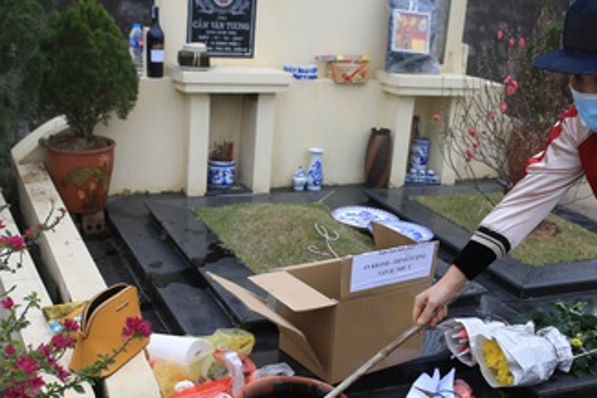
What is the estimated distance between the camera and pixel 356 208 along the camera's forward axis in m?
5.83

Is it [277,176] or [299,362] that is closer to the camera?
[299,362]

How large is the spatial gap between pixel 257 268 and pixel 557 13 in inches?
318

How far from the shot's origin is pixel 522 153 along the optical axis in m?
5.56

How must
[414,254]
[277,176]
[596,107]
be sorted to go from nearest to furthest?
[596,107]
[414,254]
[277,176]

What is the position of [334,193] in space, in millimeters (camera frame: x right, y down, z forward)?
(290, -38, 6312)

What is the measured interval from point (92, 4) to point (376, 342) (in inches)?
121

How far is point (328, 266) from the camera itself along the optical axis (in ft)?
11.2

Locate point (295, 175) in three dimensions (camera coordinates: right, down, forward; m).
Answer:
(-0.02, -0.19, 6.36)

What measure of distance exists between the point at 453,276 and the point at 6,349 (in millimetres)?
1354

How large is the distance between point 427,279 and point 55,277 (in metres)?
1.90

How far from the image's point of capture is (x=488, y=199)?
600 centimetres

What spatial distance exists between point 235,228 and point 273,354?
154 cm

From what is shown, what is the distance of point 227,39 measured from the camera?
606cm

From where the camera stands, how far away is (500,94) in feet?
21.6

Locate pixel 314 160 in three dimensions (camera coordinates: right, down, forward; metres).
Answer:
(0.13, -0.30, 6.32)

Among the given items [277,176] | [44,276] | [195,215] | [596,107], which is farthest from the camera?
[277,176]

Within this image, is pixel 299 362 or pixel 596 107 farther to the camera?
pixel 299 362

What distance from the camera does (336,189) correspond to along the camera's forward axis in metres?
6.44

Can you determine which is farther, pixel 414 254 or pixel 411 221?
pixel 411 221

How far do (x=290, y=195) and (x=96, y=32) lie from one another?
1.90 m

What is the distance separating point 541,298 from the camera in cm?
470

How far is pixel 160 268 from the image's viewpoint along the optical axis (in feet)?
15.1
